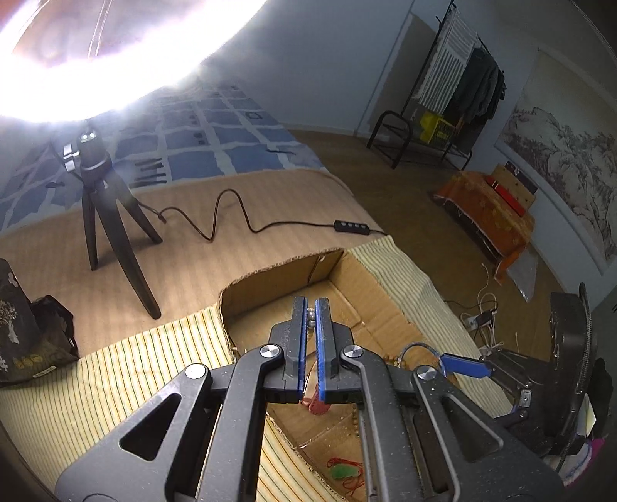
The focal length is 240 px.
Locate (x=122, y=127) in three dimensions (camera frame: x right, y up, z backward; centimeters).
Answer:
(-57.1, 35.7, -49.4)

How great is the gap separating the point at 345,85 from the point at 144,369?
191.2 cm

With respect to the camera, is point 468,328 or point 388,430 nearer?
point 388,430

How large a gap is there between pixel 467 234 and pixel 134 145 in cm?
174.2

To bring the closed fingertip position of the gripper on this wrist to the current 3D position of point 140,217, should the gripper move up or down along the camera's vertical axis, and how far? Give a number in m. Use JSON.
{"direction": "up", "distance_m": 0.066}

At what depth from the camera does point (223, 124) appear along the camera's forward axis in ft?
2.107

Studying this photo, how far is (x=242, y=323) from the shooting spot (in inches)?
9.45

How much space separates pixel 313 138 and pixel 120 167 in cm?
140.5

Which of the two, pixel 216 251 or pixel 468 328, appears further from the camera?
pixel 468 328

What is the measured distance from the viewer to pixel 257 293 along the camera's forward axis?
0.796ft

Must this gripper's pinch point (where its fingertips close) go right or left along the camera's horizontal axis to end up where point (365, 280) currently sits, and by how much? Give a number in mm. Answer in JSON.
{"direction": "right", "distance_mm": 66}

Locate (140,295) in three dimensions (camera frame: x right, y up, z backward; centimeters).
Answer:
(-18.0, -5.5, -20.4)

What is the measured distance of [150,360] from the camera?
181 mm

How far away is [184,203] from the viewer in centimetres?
34.9

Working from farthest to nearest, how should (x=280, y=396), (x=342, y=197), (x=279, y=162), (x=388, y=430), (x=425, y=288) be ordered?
(x=279, y=162) > (x=342, y=197) > (x=425, y=288) > (x=280, y=396) > (x=388, y=430)

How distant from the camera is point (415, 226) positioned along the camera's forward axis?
114.6 cm

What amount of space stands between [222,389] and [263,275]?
0.173m

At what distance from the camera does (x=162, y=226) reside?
30.5 centimetres

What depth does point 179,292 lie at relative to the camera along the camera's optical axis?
250mm

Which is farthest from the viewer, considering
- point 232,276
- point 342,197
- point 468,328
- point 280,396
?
point 468,328

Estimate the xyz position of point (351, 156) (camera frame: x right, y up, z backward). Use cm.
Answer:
(28.8, 60.3, -153.8)

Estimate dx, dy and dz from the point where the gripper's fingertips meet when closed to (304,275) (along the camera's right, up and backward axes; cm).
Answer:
(-0.5, -0.3, -14.9)

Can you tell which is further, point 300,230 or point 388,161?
point 388,161

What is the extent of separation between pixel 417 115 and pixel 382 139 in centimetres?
43.6

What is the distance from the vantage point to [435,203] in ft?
4.735

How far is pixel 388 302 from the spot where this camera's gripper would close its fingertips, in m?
0.156

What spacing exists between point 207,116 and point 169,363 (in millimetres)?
751
